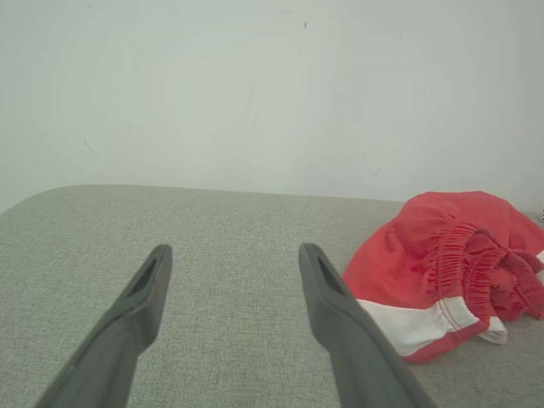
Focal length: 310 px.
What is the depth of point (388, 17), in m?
0.509
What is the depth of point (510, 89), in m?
0.553
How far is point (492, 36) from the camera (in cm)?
51.5
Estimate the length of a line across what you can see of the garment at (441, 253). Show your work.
Real size ≈ 13.4 cm
Edges: (404, 206), (506, 337)
Size in pixels = √((506 - 404)² + (337 - 206)²) = 166 px
